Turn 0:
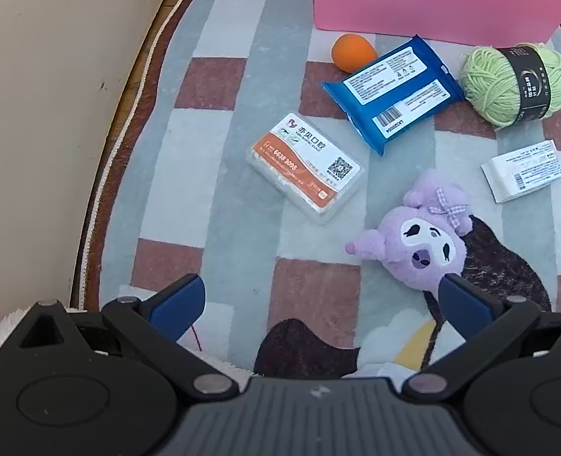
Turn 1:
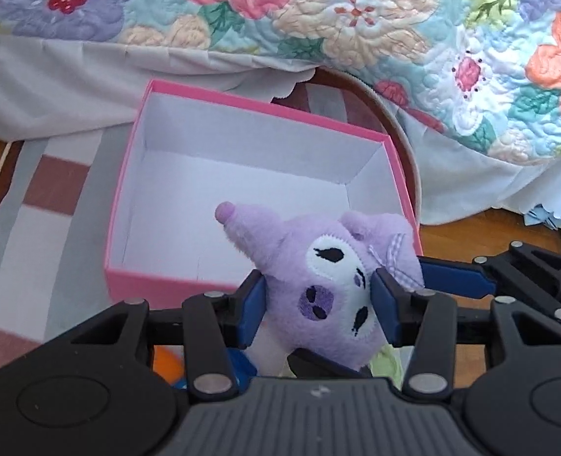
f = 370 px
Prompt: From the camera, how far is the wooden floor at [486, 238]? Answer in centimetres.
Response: 58.9

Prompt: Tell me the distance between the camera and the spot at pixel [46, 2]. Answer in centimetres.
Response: 25.0

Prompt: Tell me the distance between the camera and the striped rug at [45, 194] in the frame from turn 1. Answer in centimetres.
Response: 34.3

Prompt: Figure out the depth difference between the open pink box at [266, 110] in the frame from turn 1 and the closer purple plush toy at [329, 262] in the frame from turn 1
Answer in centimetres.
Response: 22.7

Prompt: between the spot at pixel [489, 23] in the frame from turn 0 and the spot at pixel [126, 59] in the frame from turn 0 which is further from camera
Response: spot at pixel [126, 59] in the frame from turn 0

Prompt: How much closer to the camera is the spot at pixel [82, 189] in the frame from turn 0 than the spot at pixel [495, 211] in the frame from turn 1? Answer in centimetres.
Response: 31.9

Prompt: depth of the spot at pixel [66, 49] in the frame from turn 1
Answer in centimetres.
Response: 30.4

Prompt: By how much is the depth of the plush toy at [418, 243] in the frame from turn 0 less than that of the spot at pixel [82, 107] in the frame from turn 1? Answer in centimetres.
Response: 9.8

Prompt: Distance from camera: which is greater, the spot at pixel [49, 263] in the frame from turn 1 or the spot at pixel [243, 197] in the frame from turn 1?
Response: spot at pixel [243, 197] in the frame from turn 1

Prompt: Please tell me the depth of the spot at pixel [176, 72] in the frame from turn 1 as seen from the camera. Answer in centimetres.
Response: 39.6

